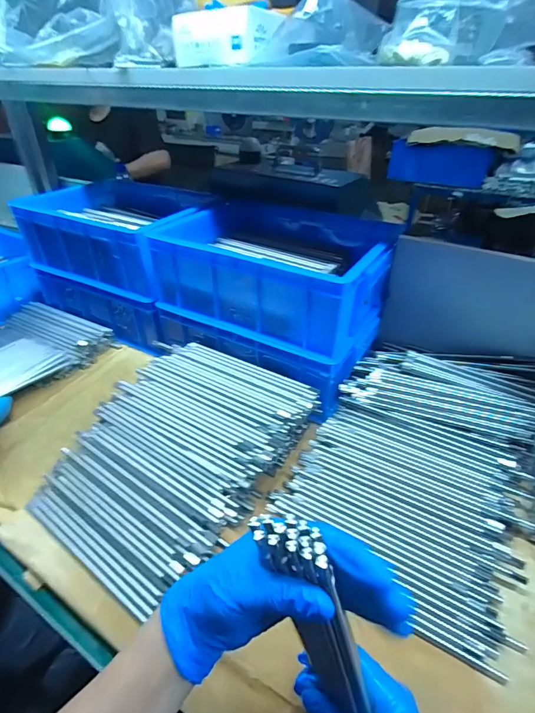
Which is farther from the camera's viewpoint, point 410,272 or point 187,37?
point 410,272

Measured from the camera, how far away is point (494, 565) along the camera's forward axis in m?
0.420

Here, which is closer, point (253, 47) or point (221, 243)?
point (253, 47)

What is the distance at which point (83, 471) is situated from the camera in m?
0.507

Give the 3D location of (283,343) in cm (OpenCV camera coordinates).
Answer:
(2.4, -1.9, 56.7)

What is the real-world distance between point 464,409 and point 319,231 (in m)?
0.387

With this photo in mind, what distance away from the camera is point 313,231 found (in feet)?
2.345

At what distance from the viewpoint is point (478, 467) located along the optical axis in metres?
0.512

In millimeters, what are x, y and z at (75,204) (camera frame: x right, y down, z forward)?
(-425, -335, 863)

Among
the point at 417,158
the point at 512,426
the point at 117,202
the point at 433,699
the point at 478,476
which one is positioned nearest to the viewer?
the point at 433,699

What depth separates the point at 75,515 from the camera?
1.524ft

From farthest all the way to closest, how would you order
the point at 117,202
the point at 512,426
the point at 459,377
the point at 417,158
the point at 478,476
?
the point at 417,158, the point at 117,202, the point at 459,377, the point at 512,426, the point at 478,476

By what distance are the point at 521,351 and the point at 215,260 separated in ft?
1.766

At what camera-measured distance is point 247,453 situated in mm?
488

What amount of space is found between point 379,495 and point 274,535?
0.310 metres

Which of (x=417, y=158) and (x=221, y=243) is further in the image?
(x=417, y=158)

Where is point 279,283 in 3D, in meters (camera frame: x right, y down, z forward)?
(0.016, -0.099, 0.526)

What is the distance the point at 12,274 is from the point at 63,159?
47.5cm

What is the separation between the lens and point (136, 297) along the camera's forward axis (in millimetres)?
684

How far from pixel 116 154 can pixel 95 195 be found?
0.979 metres

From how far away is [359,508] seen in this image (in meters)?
0.485

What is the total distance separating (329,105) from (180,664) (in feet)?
1.869

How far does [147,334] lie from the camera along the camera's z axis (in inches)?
29.21
